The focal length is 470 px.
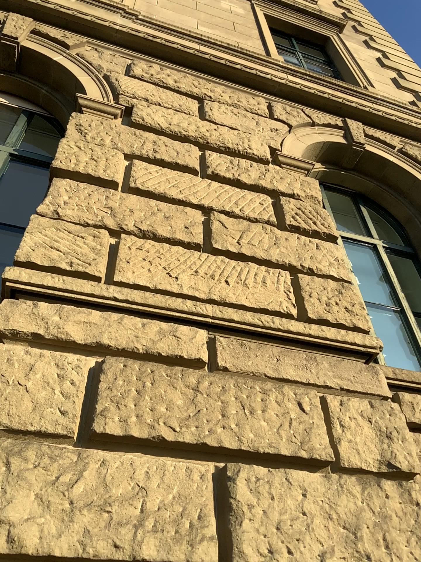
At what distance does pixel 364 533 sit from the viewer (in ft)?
7.21

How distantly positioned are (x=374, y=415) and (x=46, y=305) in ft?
6.61

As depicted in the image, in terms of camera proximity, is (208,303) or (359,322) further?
(359,322)

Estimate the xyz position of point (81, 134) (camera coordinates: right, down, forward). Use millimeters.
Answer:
(-1090, -1201, 3961)

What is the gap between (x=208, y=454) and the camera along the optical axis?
229 cm

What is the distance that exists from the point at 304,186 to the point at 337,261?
1010mm

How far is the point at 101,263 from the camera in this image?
9.69ft

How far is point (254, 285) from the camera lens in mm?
3258

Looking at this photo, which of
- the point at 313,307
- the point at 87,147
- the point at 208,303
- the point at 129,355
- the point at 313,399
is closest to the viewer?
the point at 129,355

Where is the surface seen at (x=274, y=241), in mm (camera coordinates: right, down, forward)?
(511, -269, 3697)

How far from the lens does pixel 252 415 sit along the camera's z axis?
2.47m

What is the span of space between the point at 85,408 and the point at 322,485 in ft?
4.00

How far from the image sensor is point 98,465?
2.04m

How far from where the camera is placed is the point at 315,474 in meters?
2.35

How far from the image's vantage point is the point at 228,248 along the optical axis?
3459mm

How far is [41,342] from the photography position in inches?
97.1

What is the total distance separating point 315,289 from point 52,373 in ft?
6.40

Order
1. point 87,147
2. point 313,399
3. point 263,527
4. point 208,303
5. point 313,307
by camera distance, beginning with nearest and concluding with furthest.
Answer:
1. point 263,527
2. point 313,399
3. point 208,303
4. point 313,307
5. point 87,147

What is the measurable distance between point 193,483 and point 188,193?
2.34 m

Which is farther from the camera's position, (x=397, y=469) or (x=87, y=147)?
(x=87, y=147)

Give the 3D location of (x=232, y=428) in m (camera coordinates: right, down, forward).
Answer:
(0.12, 0.78, 2.38)

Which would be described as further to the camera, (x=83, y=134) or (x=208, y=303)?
(x=83, y=134)

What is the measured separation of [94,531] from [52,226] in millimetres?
1866
